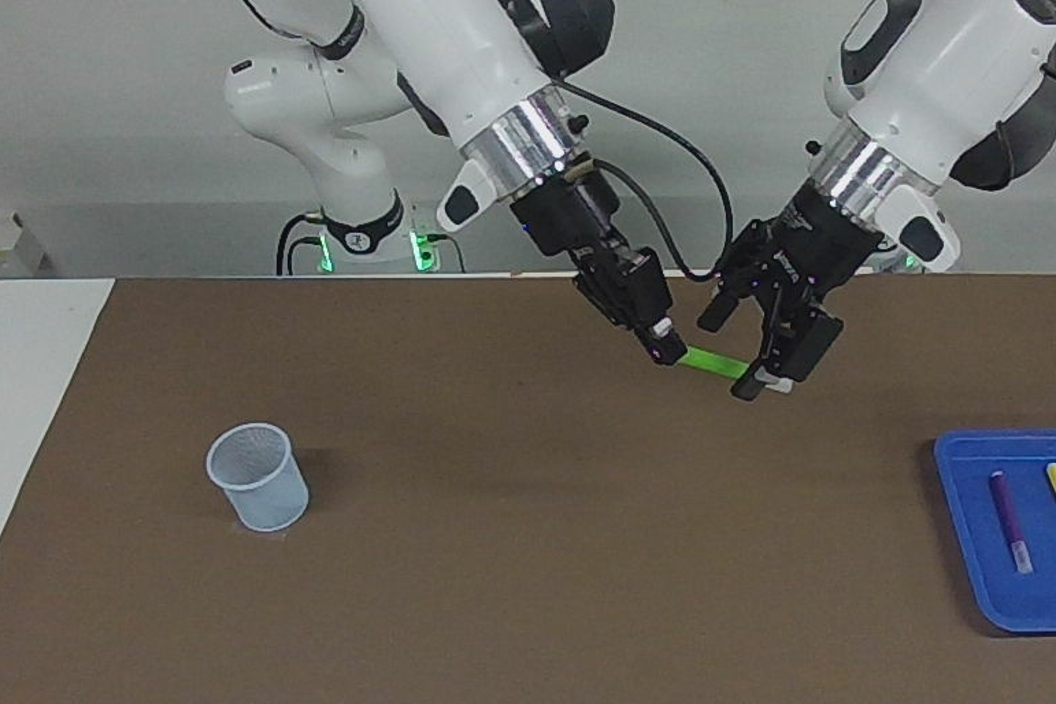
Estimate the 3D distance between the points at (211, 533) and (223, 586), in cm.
7.7
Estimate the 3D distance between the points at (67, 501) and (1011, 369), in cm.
121.2
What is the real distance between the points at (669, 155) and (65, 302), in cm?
117.1
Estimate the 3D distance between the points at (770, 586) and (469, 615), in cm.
34.2
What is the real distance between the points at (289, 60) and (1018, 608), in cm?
110.8
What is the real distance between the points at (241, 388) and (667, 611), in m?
0.635
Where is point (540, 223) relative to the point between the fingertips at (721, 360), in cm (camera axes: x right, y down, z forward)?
-14.6, -9.4, -9.4
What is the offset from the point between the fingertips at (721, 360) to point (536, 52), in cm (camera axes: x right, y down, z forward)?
-15.3, -23.7, -6.1
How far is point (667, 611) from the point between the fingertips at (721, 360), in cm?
34.1
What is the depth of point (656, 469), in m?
1.050
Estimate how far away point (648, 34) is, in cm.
160.2
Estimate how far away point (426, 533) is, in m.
0.993
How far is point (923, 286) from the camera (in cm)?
124.0
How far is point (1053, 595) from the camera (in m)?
0.953
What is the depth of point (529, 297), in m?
1.217
